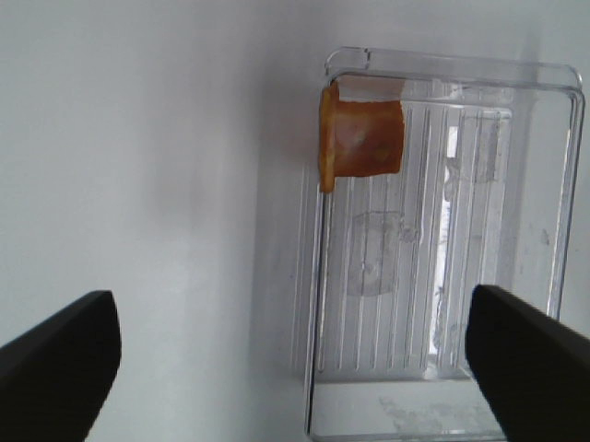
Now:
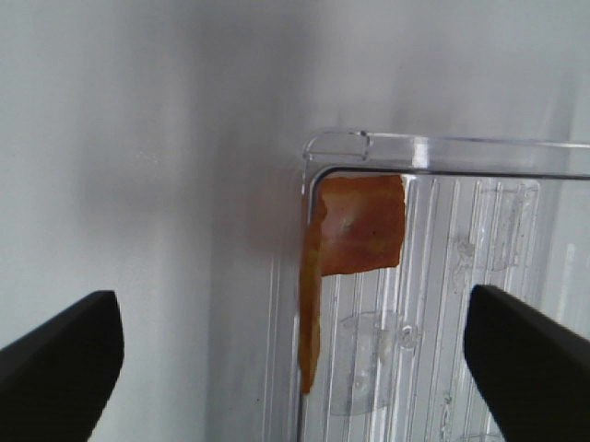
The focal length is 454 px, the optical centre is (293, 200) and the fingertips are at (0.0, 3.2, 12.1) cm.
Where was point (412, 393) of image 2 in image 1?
[412, 282]
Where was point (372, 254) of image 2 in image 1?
[378, 162]
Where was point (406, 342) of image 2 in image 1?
[406, 238]
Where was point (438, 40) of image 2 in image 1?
out of view
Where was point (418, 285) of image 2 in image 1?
[415, 193]
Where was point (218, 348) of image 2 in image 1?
[261, 233]
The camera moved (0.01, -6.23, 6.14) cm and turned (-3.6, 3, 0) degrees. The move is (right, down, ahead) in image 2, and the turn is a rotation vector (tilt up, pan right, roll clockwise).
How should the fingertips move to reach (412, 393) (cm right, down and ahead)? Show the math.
Same point in image 1: (412, 282)
Lens distortion: small
With the camera's turn undone = (412, 282) rotated by (3.6, -3, 0) degrees = (386, 252)
Parallax in y = 252 − 393 = -141 px
Pixels from centre = 252 − 200 = 52 px
Depth = (focal length × move down − pixels from centre × move ahead) ÷ parallax = (454 × (-6.23) − 52 × 6.14) ÷ (-141) = (-2828.42 − 319.28) ÷ (-141) = -3147.7 ÷ (-141) = 22.3 cm
Right of the camera = (x − centre x) × depth ÷ focal length = (412 − 293) × 22.3 ÷ 454 = 5.8 cm
Down from the camera = (y − centre y) × depth ÷ focal length = (393 − 200) × 22.3 ÷ 454 = 9.5 cm
Offset = (right, down, depth) − fingertips = (5.8, 9.5, 22.3) − (0.0, 3.2, 12.1) = (5.8, 6.3, 10.2) cm
Between the fingers? no
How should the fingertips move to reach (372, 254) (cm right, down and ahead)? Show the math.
Same point in image 1: (378, 162)
Lens distortion: small
With the camera's turn undone = (378, 162) rotated by (3.6, -3, 0) degrees = (354, 134)
Parallax in y = 134 − 254 = -120 px
Pixels from centre = 134 − 200 = -66 px
Depth = (focal length × move down − pixels from centre × move ahead) ÷ parallax = (454 × (-6.23) − (-66) × 6.14) ÷ (-120) = (-2828.42 − (-405.24)) ÷ (-120) = -2423.18 ÷ (-120) = 20.2 cm
Right of the camera = (x − centre x) × depth ÷ focal length = (372 − 293) × 20.2 ÷ 454 = 3.5 cm
Down from the camera = (y − centre y) × depth ÷ focal length = (254 − 200) × 20.2 ÷ 454 = 2.4 cm
Offset = (right, down, depth) − fingertips = (3.5, 2.4, 20.2) − (0.0, 3.2, 12.1) = (3.5, -0.8, 8.1) cm
Between the fingers? no
